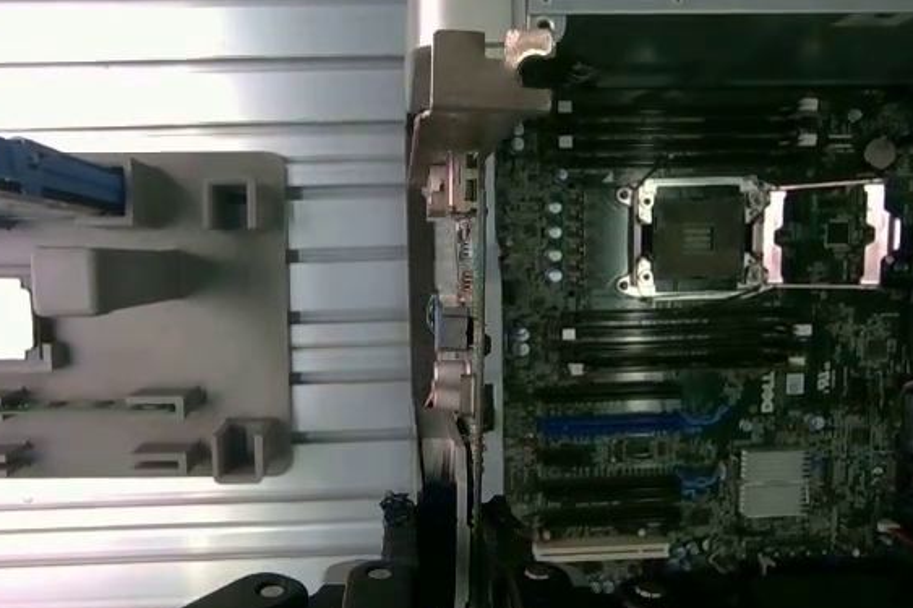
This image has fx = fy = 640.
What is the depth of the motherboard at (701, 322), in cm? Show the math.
Physical size ≈ 30.7 cm
Opposite edges: (696, 568), (707, 90)
Size in the image = √((707 - 696)² + (568 - 90)²) = 478 px
Depth = focal length × physical size / size in the image = 640 × 30.7 / 478 = 41.1 cm
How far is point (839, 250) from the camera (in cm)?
40.2
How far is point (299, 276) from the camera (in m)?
0.413
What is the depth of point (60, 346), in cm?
40.5
